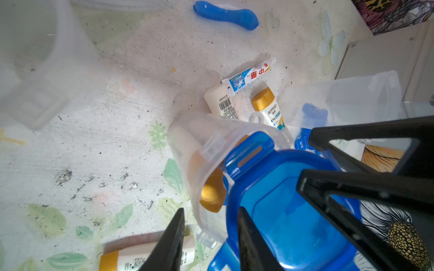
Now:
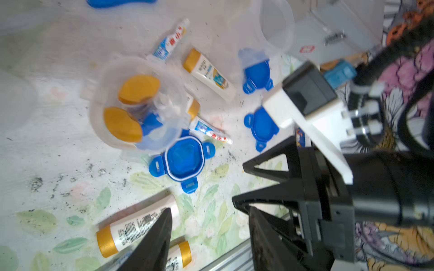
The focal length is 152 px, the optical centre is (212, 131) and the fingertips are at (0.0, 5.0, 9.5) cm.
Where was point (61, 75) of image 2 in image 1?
[138, 69]
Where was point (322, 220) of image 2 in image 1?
out of view
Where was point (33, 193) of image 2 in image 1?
[55, 186]
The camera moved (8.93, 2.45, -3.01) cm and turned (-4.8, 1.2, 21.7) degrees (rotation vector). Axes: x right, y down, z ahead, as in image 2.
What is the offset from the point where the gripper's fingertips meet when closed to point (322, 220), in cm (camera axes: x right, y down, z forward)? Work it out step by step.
Same point in image 1: out of view, so can't triangulate
Estimated depth ≈ 11.9 cm
Right of the camera ≈ 8.6 cm
Down from the camera ≈ 6.5 cm
From the fingertips = (right, down, depth) - fingertips = (8.6, 6.5, 11.9) - (0.0, 5.0, 9.5) = (8.6, 1.5, 2.4) cm
If I closed now, would that point be between the fingertips? no
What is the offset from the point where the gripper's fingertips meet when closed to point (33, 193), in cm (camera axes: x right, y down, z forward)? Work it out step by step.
Same point in image 1: (55, 186)
Lens distortion: small
Without the rotation = (55, 186) rotated by (4.8, -1.2, -21.7) degrees = (84, 226)
Disparity in x = 84 - 33 = 51 px
Pixels from centre = 84 - 212 = -128 px
Depth = (focal length * move right - pixels from centre * move ahead) / disparity = (152 * 8.93 - (-128) * (-3.01)) / 51 = (1357.36 - 385.28) / 51 = 972.08 / 51 = 19.1 cm
Right of the camera ≈ -22.5 cm
Down from the camera ≈ 7.4 cm
From the fingertips = (right, down, depth) - fingertips = (-22.5, 7.4, 19.1) - (0.0, 5.0, 9.5) = (-22.5, 2.4, 9.6) cm
If I closed now, would that point be between the fingertips? no
